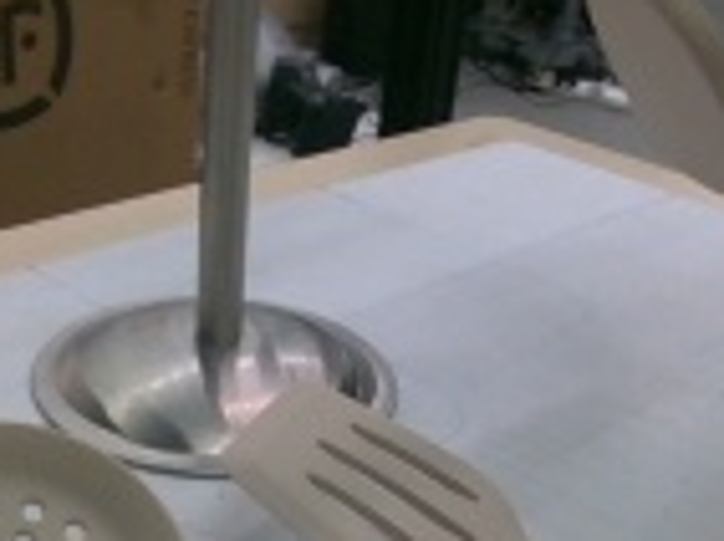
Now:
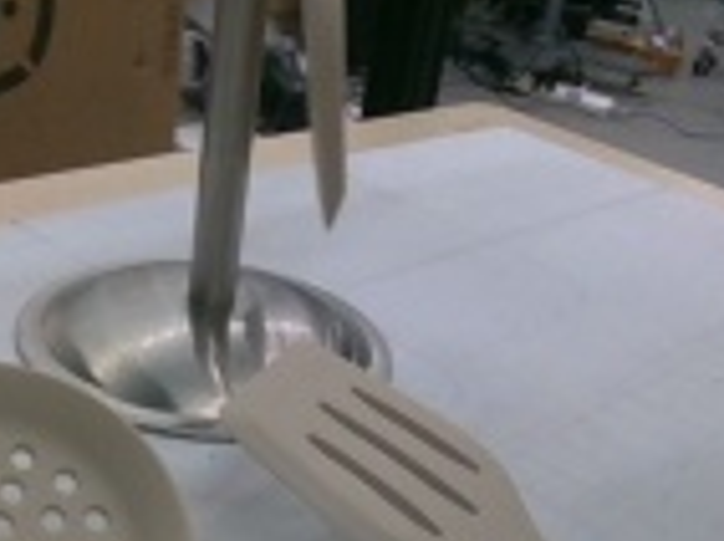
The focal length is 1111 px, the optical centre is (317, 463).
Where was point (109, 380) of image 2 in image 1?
[122, 422]
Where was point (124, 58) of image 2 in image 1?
[144, 82]
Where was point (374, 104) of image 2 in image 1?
[390, 120]
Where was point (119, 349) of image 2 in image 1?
[131, 392]
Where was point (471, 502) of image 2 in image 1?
[470, 532]
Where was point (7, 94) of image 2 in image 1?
[30, 123]
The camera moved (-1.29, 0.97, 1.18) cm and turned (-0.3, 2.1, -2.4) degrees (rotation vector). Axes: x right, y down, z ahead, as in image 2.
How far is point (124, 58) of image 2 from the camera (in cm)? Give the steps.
Match in image 1: (144, 82)
Lens distortion: small
With the camera's turn undone = (144, 82) rotated by (0.3, -2.1, 2.4) degrees = (118, 65)
Shift in y = 65 - 58 = 7 px, too small to triangulate
Estimated depth ≈ 189.4 cm
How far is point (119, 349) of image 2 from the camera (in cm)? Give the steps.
Match in image 1: (131, 392)
Lens distortion: small
With the camera's turn undone = (131, 392) rotated by (0.3, -2.1, 2.4) degrees = (92, 377)
Shift in y = 377 - 349 = 28 px
Pixels from centre = 377 - 463 = -86 px
Depth = (focal length * move down - pixels from centre * move ahead) / shift = (1111 * 0.97 - (-86) * 1.18) / 28 = (1077.67 - (-101.48)) / 28 = 1179.15 / 28 = 42.1 cm
